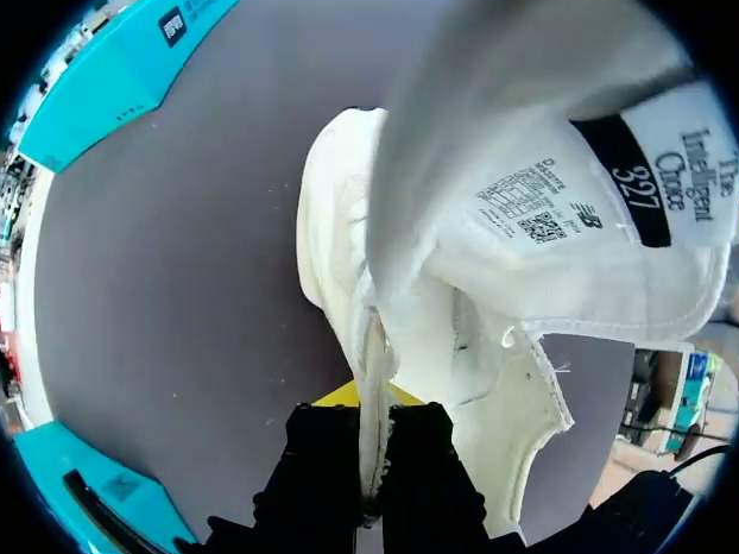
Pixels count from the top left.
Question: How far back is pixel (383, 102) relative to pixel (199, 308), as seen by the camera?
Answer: 3.5 centimeters.

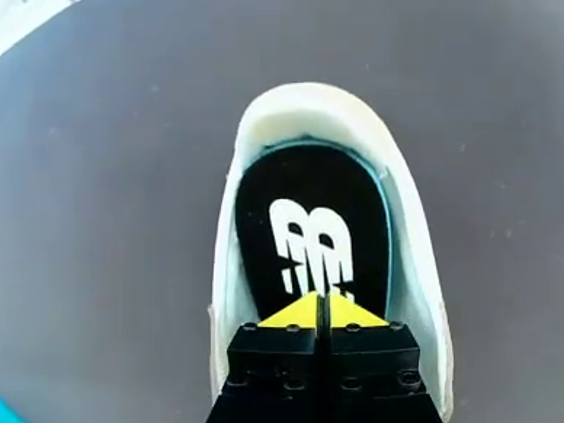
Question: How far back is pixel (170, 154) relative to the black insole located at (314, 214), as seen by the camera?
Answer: 12.6 centimeters.

